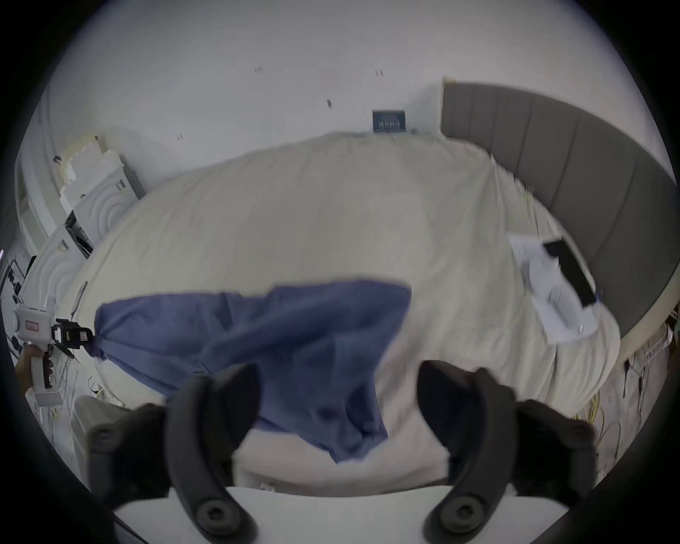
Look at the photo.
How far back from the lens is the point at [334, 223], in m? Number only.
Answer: 0.351
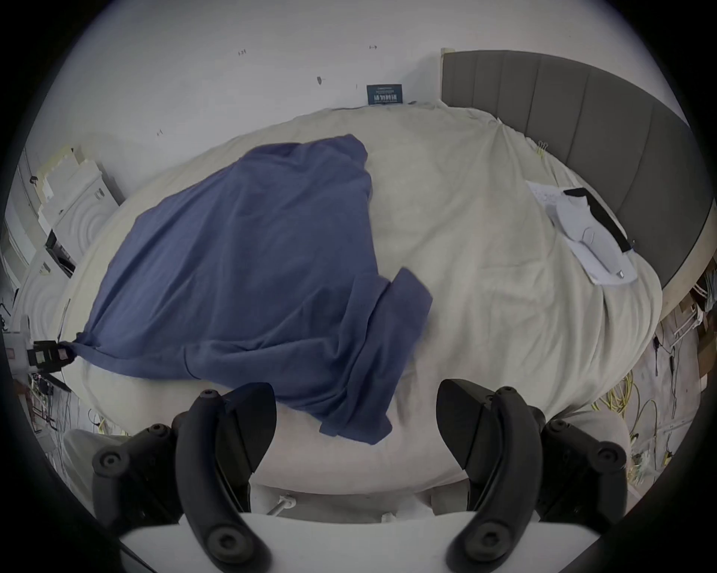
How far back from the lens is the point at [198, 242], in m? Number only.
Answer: 0.236
